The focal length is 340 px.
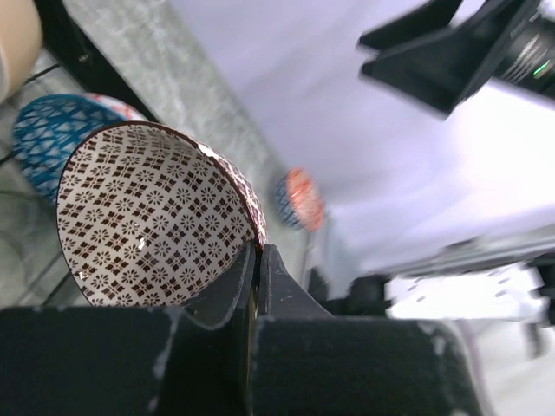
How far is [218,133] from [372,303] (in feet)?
1.186

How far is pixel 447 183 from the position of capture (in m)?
0.706

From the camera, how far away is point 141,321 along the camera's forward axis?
0.033 meters

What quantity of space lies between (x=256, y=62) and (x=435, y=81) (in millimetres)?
404

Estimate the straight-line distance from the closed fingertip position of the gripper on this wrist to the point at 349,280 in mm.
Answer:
702

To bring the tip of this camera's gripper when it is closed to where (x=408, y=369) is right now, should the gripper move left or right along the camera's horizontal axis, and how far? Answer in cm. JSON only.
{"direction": "right", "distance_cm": 1.8}

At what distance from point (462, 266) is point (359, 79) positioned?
0.521 m

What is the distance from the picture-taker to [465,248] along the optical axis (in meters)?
0.822

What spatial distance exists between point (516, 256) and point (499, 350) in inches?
8.29

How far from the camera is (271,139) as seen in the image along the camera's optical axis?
2.291 feet

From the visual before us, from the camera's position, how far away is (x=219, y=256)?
179 mm

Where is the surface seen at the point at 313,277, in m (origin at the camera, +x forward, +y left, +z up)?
(0.649, -0.071, -0.129)

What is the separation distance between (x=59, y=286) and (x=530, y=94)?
17.47 inches

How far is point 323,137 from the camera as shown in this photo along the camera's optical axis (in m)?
0.680

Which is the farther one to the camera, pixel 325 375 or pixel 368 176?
pixel 368 176

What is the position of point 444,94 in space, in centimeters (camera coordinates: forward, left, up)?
(27.1, -13.5, 9.3)

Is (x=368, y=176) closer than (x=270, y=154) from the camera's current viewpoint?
No

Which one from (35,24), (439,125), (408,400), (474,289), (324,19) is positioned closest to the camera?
(408,400)

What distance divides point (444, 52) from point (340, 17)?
1.103 feet

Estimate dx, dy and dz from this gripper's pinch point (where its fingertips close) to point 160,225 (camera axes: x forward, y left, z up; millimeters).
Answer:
(38, 58, 9)

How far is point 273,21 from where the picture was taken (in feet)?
1.812

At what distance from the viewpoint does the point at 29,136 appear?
260 millimetres

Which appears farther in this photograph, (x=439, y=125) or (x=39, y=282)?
(x=439, y=125)

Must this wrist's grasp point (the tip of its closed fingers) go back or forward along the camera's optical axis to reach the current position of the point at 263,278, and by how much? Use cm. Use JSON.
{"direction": "back", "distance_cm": 4.7}

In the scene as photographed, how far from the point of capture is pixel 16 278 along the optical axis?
0.844 ft

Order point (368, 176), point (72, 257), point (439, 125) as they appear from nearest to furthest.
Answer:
point (72, 257)
point (439, 125)
point (368, 176)

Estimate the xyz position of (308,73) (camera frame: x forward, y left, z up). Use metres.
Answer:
(0.600, -0.057, 0.243)
